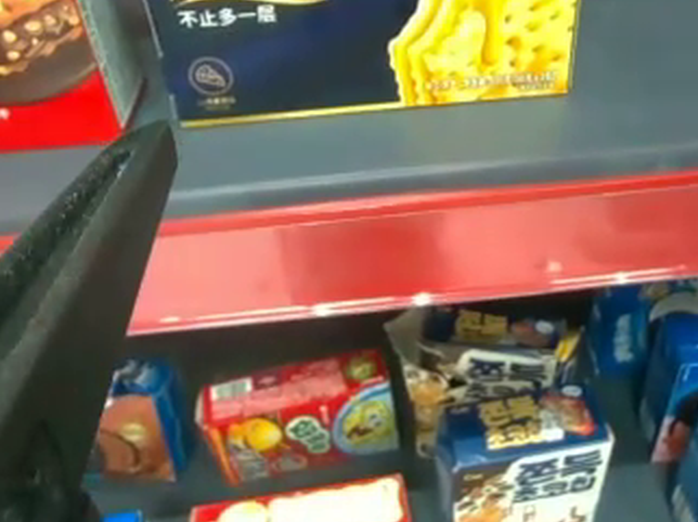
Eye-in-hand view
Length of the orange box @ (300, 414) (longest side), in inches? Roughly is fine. Roughly 6 in.
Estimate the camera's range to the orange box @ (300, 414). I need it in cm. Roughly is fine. The camera is 54 cm from the orange box @ (300, 414).
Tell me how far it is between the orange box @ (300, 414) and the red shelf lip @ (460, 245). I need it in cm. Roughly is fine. That's roughly 34 cm.
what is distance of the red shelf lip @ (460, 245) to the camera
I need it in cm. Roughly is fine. I'd estimate 25 cm.
